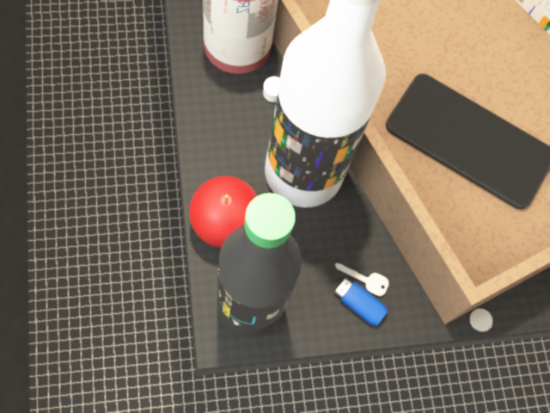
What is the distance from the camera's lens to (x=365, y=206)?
0.718 metres

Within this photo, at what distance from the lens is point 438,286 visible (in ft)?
2.163

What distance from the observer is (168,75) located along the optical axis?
64.55 inches

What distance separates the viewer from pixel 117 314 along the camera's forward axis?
1.447 m

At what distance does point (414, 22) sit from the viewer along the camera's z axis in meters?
0.793

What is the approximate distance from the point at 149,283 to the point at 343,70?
103.4cm

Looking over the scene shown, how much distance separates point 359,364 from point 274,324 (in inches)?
33.22

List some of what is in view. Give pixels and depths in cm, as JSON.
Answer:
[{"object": "key", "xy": [369, 281], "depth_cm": 68.8}, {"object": "phone", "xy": [470, 140], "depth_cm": 74.0}]

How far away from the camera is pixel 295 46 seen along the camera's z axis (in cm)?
54.0

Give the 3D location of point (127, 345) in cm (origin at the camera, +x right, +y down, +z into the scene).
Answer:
(-27.9, 26.3, 142.8)

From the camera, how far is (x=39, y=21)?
5.448 feet

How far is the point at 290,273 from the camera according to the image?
52.9 cm

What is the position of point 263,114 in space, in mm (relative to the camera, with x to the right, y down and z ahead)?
(-11, -91, 744)

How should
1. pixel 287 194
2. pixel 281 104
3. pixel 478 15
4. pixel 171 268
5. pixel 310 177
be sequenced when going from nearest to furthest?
pixel 281 104
pixel 310 177
pixel 287 194
pixel 478 15
pixel 171 268

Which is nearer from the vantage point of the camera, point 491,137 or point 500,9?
point 491,137

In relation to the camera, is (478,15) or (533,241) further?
(478,15)

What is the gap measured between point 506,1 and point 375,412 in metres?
0.863

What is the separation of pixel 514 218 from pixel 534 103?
130 millimetres
